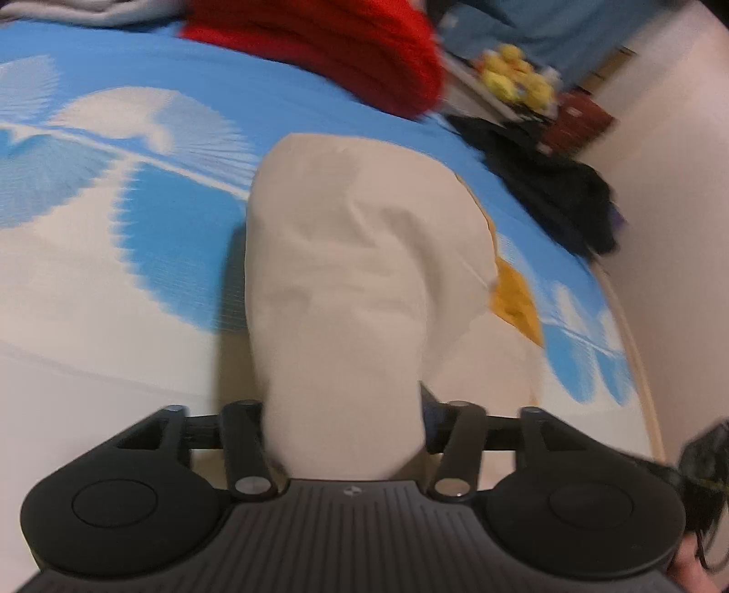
The camera is separated from pixel (467, 50) by 135.1 centimetres.
Along the optical axis, pixel (233, 77) is offset behind pixel (359, 222) by 25.6 centimetres.
In this image, the depth of pixel (204, 173) is roughly 27.6 centimetres.
In this image, the depth of pixel (525, 90) is roughly 105.7 centimetres.
Checking pixel (195, 256) against pixel (335, 32), the one with less depth is pixel (195, 256).
Straight-line distance, pixel (195, 256) to pixel (204, 173): 10.1 centimetres.
